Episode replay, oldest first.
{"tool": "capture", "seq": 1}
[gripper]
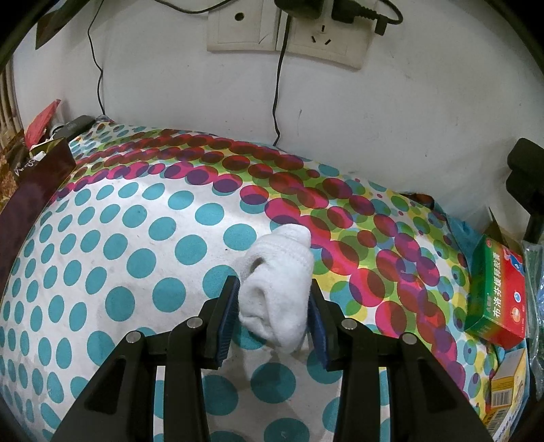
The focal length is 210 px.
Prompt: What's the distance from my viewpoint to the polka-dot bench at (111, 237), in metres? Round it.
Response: Around 0.14 metres

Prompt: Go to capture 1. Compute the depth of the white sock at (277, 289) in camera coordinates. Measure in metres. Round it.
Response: Around 0.08 metres

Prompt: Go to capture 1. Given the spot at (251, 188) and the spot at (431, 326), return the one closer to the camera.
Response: The spot at (431, 326)

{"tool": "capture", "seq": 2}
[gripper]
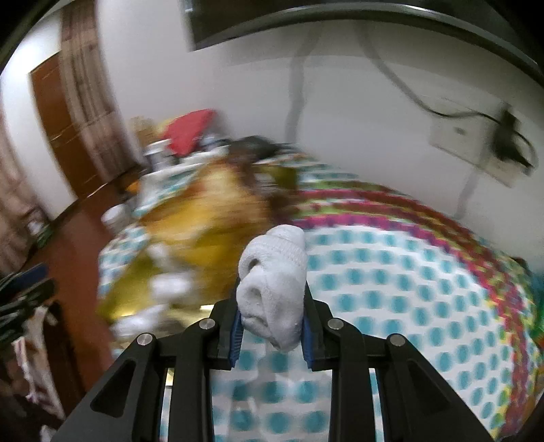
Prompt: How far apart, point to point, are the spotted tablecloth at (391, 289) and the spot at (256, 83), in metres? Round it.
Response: Around 0.51 metres

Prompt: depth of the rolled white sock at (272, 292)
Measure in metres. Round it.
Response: Around 0.09 metres

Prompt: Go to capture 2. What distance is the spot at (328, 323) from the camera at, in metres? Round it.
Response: Around 0.08 metres

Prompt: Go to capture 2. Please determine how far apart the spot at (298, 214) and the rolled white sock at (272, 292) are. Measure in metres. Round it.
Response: Around 0.26 metres

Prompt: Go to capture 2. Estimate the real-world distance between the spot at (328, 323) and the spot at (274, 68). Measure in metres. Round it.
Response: Around 0.48 metres

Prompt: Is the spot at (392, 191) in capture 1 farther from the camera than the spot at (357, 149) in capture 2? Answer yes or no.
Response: No

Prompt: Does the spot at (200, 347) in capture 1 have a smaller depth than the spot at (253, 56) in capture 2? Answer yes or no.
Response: Yes

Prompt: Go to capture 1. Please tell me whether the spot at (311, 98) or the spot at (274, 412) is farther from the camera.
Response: The spot at (311, 98)

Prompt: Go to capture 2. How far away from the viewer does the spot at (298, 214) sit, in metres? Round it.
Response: Around 0.33 metres

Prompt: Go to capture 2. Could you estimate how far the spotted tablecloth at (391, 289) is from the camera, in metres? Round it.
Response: Around 0.22 metres

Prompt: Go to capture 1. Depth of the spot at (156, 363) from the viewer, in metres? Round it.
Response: Around 0.06 metres

